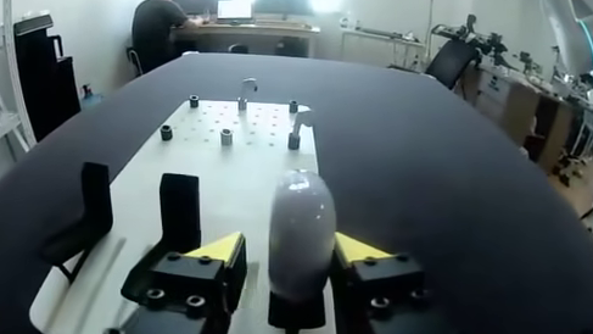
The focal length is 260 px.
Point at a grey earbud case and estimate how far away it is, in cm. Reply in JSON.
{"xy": [302, 224], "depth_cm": 7.9}
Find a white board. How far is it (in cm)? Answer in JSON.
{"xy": [238, 159], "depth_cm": 20.4}
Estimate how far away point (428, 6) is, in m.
2.247
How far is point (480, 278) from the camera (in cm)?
10.7
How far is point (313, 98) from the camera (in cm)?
36.3
